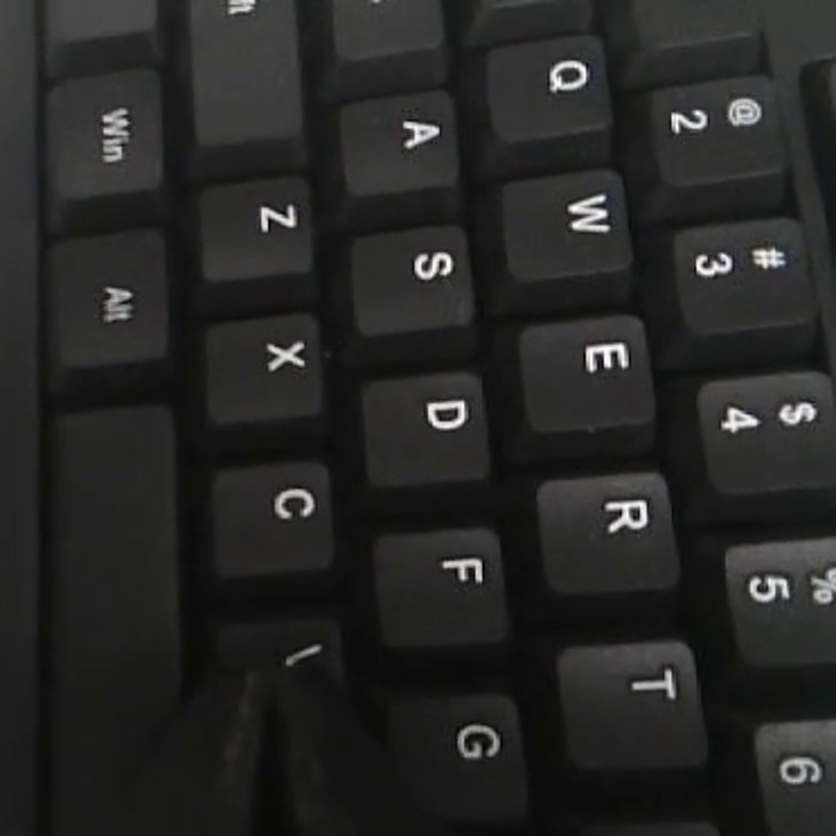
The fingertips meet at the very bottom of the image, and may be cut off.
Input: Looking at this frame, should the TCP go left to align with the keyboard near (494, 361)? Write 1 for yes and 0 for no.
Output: 0
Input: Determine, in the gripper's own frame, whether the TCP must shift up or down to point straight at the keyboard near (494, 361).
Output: up
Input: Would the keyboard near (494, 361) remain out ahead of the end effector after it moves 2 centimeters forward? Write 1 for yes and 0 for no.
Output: 1
